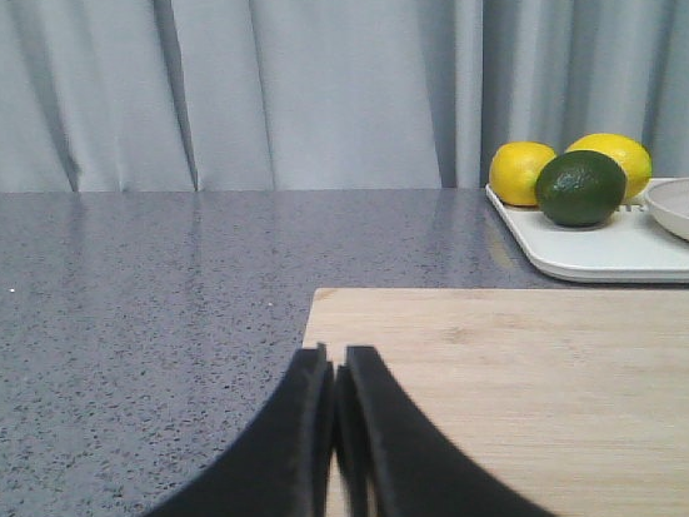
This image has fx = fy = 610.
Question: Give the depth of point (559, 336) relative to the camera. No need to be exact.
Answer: Around 0.32 meters.

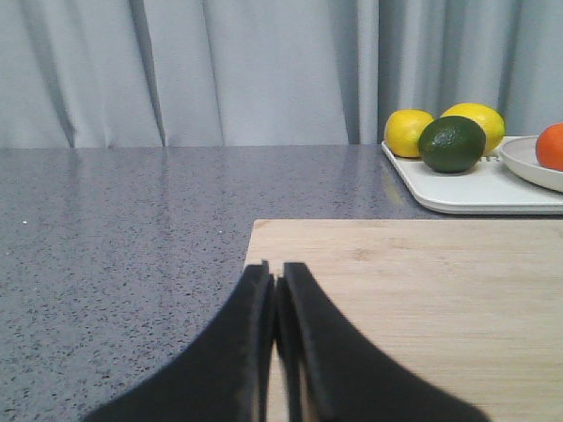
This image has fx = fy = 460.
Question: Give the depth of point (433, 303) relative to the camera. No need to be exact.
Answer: Around 0.27 meters.

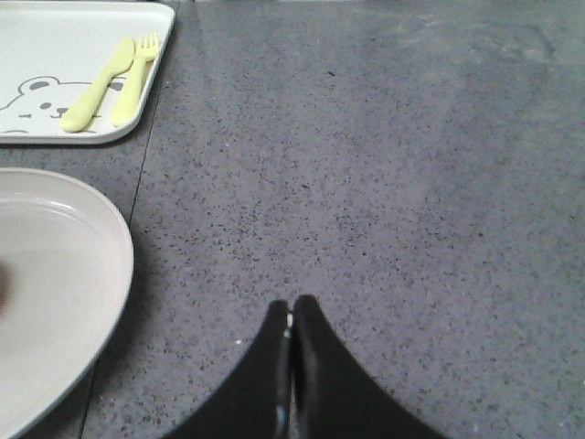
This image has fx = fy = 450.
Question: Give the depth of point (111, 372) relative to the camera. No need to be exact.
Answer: Around 0.23 meters.

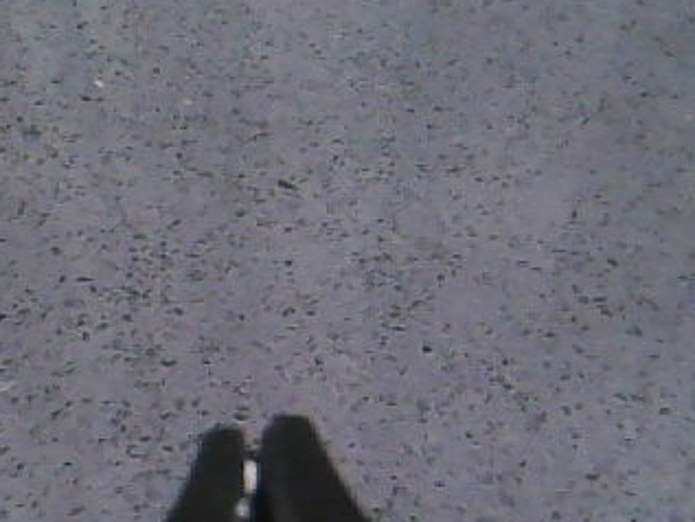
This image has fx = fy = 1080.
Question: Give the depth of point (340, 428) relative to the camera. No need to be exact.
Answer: Around 0.28 meters.

